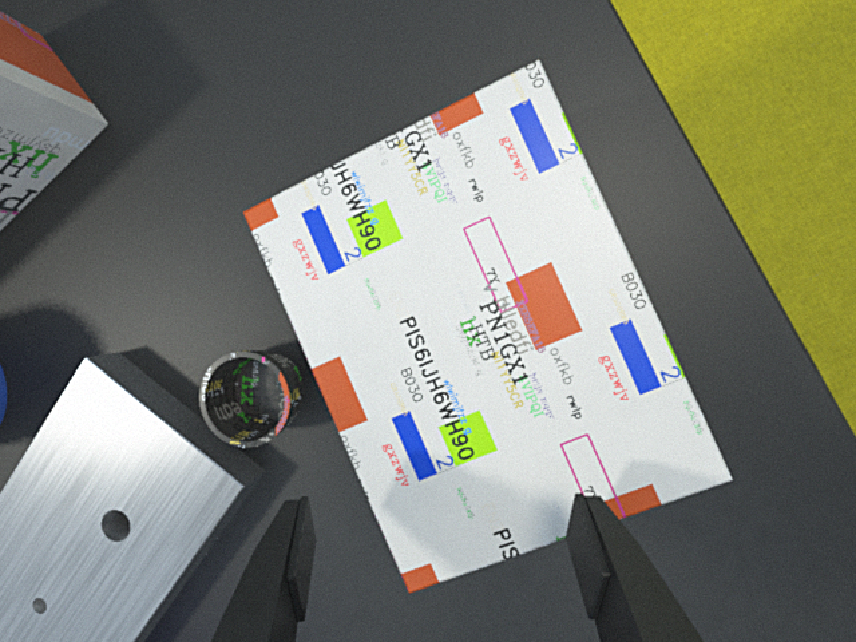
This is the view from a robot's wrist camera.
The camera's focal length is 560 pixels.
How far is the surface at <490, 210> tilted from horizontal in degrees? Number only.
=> 0
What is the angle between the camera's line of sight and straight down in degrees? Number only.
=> 7
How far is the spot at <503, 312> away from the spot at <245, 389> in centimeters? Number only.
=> 12.3
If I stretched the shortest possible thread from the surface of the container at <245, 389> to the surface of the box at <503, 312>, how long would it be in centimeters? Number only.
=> 2.4
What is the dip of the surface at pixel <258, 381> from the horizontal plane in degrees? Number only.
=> 0
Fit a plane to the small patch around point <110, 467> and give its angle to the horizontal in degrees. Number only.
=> 0
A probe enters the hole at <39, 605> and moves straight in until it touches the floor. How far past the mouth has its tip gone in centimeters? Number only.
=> 0.4
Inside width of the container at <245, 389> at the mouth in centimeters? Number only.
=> 3.2
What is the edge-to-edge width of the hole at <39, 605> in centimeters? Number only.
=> 0.7
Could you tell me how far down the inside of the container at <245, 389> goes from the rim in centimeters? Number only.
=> 2.1
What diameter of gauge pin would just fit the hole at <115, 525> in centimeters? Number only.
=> 1.3
